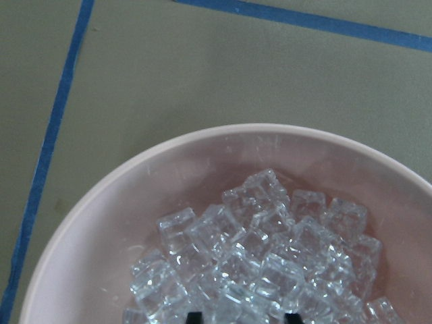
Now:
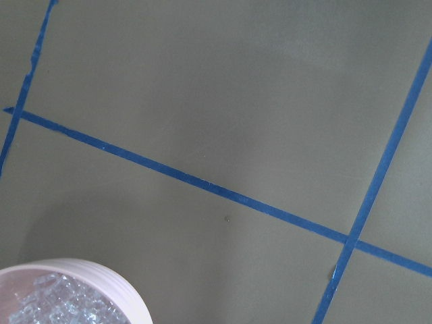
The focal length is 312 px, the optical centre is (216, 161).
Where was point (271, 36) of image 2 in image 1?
out of view
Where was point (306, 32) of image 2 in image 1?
out of view
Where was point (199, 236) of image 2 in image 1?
[417, 121]
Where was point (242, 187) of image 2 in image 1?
out of view
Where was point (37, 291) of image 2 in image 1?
[173, 234]
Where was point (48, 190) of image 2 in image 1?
[155, 86]
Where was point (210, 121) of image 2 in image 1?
out of view
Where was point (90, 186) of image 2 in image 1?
[223, 70]
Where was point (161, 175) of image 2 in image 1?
[339, 35]
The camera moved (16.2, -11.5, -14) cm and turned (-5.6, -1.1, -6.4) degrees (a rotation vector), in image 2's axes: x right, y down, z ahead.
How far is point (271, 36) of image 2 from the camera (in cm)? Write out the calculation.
Match in image 1: out of view, so can't triangulate
Estimated depth ~ 32.9 cm
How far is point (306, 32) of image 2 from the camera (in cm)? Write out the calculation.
Match in image 1: out of view, so can't triangulate
Estimated depth ~ 32.5 cm
